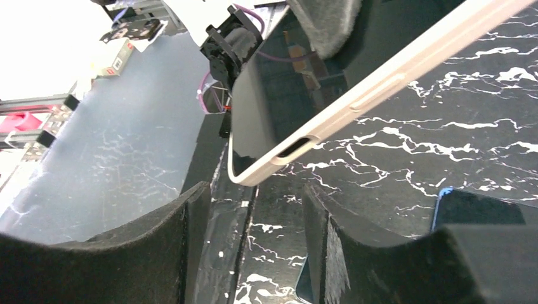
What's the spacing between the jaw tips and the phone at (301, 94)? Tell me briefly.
Roughly 65mm.
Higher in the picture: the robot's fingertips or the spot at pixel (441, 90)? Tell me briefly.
The spot at pixel (441, 90) is higher in the picture.
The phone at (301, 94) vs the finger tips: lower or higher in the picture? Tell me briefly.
The phone at (301, 94) is higher in the picture.
